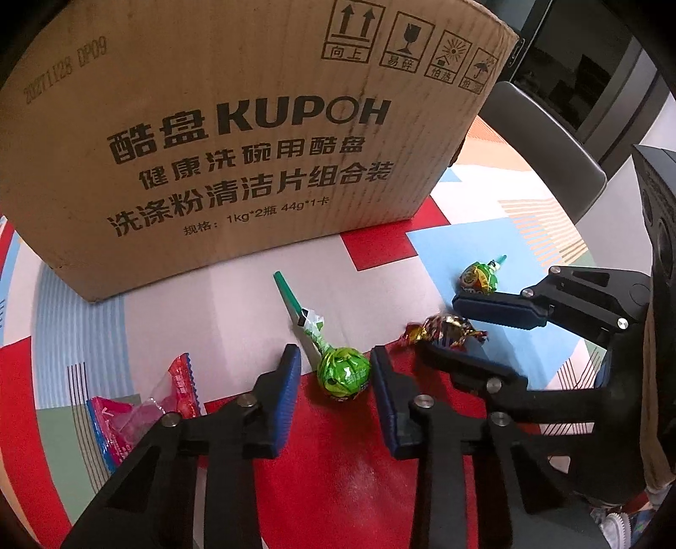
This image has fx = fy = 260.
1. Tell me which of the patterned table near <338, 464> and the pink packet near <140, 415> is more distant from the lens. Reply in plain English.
The patterned table is the farther one.
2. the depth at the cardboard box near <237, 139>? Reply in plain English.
7.4 centimetres from the camera.
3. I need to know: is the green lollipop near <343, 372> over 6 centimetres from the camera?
yes
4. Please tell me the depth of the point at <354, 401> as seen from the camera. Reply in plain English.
About 12.1 centimetres.
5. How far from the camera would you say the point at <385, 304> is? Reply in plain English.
It's roughly 14.9 centimetres from the lens.
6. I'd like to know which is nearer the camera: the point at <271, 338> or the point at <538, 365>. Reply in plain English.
The point at <271, 338> is closest.
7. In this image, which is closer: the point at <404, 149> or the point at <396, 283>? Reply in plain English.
The point at <404, 149> is the nearer one.
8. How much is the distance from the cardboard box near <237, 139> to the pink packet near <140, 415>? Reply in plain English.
Looks like 11.9 centimetres.
